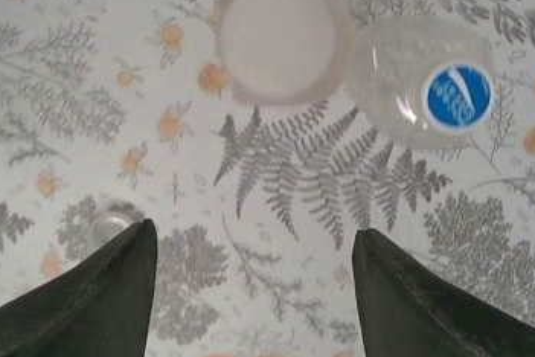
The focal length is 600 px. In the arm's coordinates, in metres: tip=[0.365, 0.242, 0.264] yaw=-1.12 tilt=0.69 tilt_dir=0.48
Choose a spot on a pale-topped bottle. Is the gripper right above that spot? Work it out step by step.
Pale-topped bottle: at (281, 38)
Spot straight below the gripper: (268, 119)
Gap right in the picture ≈ 0.008 m
Gap up in the picture ≈ 0.053 m
Picture right, in the arm's axes = (cos(yaw), sin(yaw)) = (cos(-1.12), sin(-1.12)) = (0.436, -0.900)
Picture up, in the arm's axes = (-sin(yaw), cos(yaw)) = (0.900, 0.436)
Move = gap right × picture right + gap up × picture up = 0.008 × (0.436, -0.900) + 0.053 × (0.900, 0.436) = (0.051, 0.016) m
Goal = tip + move = (0.365, 0.242) + (0.051, 0.016) = (0.416, 0.258) m
Length of the move = √(0.051² + 0.016²) = 0.053 m
Lined up (within 0.02 m)? 0.053 ≥ 0.02, so no
